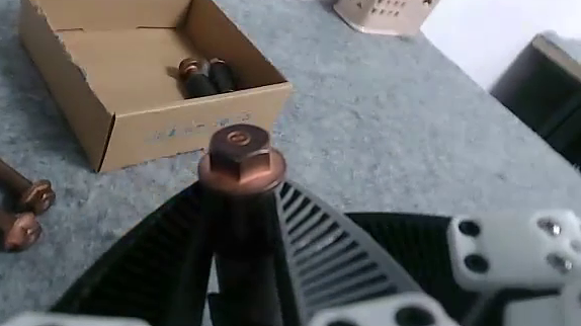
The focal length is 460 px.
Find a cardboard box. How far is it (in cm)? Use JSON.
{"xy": [191, 133], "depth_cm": 30.2}
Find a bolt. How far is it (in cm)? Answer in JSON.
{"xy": [242, 160], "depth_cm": 10.0}
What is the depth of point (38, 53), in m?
0.321
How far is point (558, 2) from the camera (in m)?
0.938
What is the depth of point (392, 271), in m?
0.085
